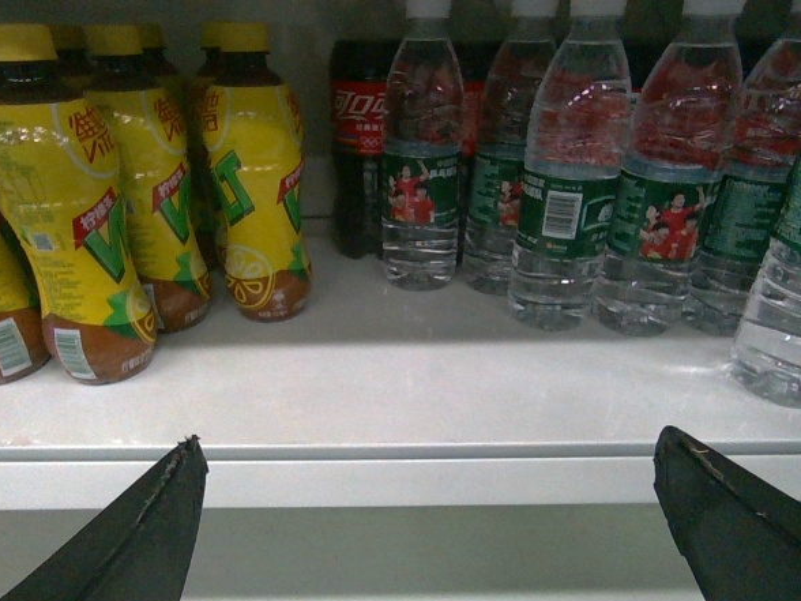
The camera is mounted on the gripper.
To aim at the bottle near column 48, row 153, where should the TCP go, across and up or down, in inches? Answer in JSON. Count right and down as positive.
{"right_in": -6.9, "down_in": -0.5}

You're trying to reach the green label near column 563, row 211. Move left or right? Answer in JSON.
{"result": "right"}

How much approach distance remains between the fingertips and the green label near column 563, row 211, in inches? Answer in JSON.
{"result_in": 11.2}

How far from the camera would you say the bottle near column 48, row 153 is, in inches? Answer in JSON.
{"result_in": 10.9}

